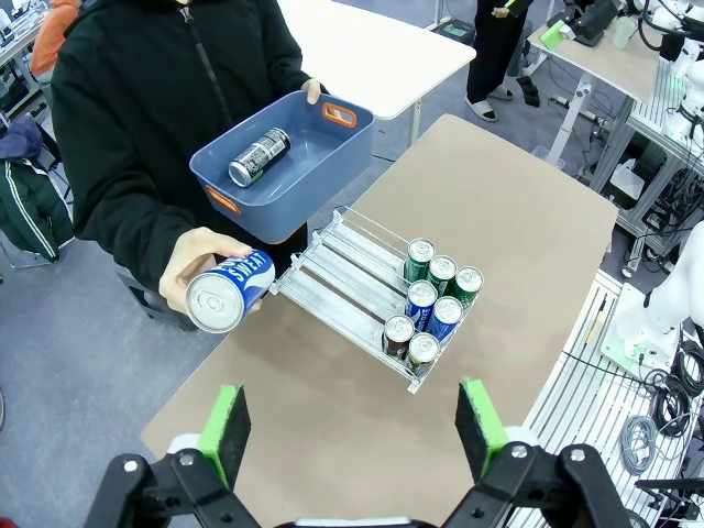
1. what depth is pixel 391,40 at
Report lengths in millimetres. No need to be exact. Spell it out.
One thousand three hundred eighty millimetres.
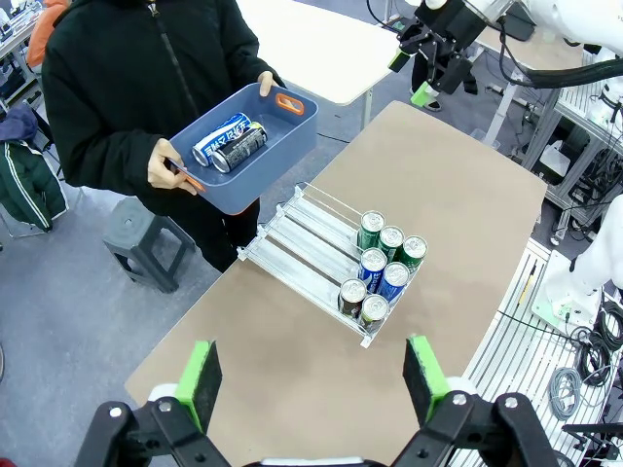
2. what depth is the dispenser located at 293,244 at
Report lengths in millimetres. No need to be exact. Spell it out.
Eight hundred sixty-one millimetres.
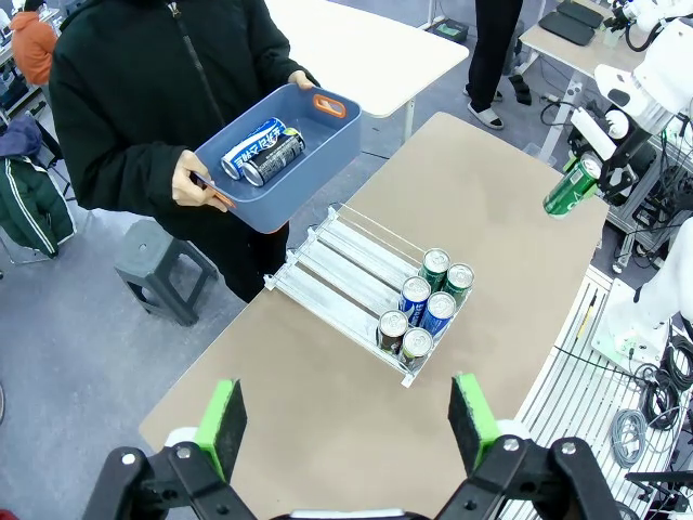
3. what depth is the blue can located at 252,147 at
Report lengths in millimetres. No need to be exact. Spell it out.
Six hundred eighty-nine millimetres.
